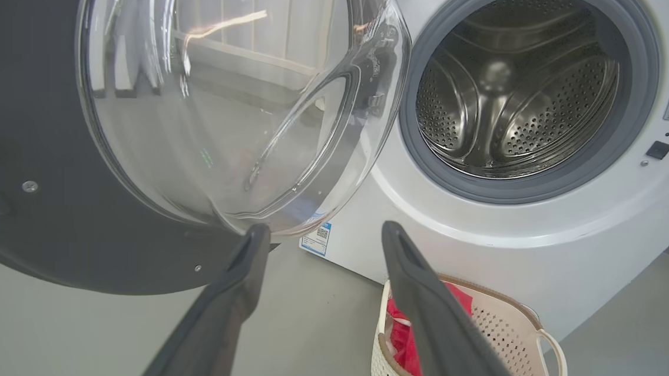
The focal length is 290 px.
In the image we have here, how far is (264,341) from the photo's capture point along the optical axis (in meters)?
0.550

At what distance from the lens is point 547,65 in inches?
26.52

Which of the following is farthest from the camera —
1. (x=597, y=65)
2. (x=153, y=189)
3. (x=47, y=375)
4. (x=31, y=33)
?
(x=597, y=65)

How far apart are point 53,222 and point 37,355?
1.711ft

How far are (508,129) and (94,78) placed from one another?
857 millimetres

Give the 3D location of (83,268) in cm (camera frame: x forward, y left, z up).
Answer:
(19.7, 18.4, -5.9)

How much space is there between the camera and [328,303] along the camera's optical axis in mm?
647

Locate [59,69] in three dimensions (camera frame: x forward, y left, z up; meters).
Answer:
(0.151, 0.151, 0.066)

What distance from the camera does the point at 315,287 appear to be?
0.681 metres

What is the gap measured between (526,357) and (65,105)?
73.2cm

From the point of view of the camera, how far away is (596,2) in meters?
0.357

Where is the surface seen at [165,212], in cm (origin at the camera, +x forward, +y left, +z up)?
(24.2, 14.6, -2.2)

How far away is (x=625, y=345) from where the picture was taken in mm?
686

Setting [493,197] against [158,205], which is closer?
[158,205]

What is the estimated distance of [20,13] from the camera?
13.1 cm

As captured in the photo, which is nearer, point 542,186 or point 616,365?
point 542,186

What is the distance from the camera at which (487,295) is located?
1.880 ft

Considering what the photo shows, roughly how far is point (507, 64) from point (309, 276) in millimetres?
720

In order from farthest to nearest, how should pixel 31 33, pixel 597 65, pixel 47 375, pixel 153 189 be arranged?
pixel 597 65
pixel 47 375
pixel 153 189
pixel 31 33

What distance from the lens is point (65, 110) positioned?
6.26 inches

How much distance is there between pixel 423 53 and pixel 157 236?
1.466 feet

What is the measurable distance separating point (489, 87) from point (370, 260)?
545 mm
